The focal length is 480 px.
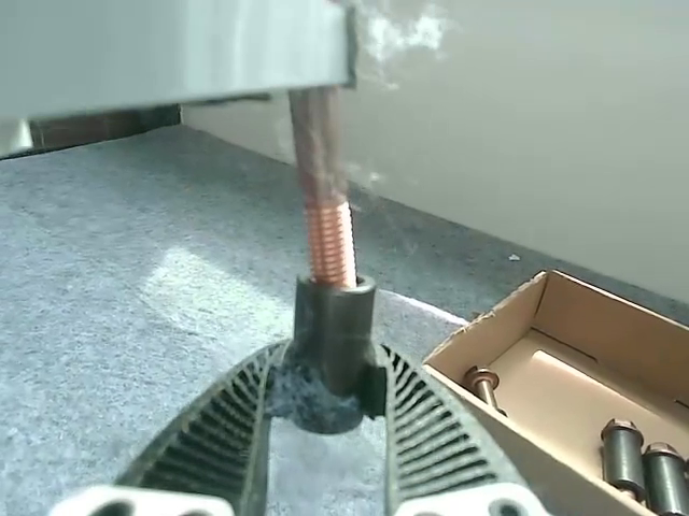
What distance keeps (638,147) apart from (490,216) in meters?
0.147

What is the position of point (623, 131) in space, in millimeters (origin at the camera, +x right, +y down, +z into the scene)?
(219, -104, 399)

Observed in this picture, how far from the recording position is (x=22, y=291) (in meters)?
0.360

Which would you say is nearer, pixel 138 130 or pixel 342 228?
pixel 342 228

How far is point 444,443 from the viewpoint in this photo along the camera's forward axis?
0.291 feet

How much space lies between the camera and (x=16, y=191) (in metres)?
0.509

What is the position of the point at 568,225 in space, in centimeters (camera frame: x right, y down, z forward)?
(19.8, -3.1, 45.6)

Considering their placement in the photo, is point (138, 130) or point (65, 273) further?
point (138, 130)

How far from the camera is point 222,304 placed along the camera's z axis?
36.6cm

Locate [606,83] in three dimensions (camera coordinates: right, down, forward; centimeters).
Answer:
(20.2, -14.2, 39.4)

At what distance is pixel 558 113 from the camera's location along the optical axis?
0.425 m

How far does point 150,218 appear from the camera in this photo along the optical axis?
48.1cm

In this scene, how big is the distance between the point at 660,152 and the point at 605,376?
0.192 meters

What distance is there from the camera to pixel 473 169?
1.620ft

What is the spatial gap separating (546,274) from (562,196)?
0.451 feet

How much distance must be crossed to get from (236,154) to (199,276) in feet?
1.039

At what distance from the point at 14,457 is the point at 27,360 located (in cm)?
7.6

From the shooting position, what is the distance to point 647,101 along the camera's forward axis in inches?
14.99

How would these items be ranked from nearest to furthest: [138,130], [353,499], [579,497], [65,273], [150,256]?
[579,497], [353,499], [65,273], [150,256], [138,130]

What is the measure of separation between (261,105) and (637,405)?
0.543 meters

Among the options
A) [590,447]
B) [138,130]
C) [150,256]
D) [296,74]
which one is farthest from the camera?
[138,130]

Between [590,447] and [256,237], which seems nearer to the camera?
[590,447]

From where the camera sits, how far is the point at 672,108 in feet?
1.223
